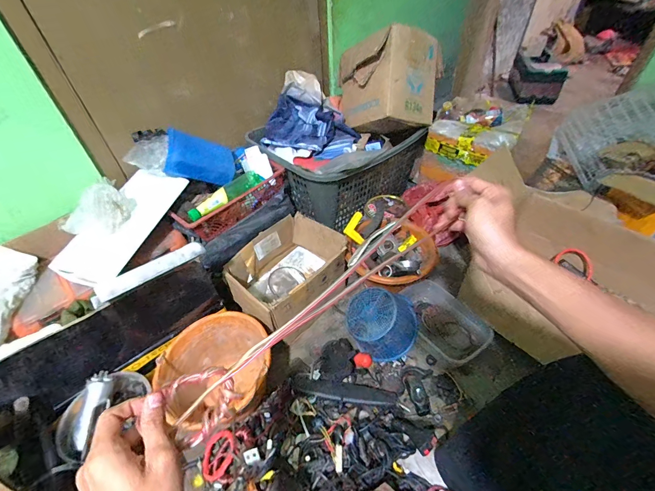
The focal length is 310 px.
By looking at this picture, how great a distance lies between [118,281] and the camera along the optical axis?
22.51 inches

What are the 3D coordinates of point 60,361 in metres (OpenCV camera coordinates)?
(-0.505, 0.219, 0.596)

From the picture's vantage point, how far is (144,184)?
82.9cm

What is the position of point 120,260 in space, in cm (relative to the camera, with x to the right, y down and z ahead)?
(-47.0, 3.5, 71.5)

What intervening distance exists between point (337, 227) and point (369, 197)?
0.160 meters

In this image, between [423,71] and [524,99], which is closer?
[423,71]

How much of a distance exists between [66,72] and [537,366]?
126.2 centimetres

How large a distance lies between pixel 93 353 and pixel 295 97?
36.81 inches

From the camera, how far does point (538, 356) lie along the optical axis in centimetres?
73.6

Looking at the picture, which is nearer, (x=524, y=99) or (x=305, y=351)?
(x=305, y=351)

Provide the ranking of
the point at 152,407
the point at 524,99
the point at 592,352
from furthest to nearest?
the point at 524,99
the point at 592,352
the point at 152,407

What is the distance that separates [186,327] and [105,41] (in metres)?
0.682

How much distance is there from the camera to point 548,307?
0.341 metres

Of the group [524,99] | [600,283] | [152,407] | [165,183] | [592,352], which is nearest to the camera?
[152,407]

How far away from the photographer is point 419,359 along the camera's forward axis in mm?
840

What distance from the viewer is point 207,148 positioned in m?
0.853

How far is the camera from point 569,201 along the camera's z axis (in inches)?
46.16

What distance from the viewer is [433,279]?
3.043ft

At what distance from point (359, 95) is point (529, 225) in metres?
0.694

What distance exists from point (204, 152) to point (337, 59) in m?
0.683

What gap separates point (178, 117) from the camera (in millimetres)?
903

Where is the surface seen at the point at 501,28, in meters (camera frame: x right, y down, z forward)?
(1.233, -1.539, 2.232)
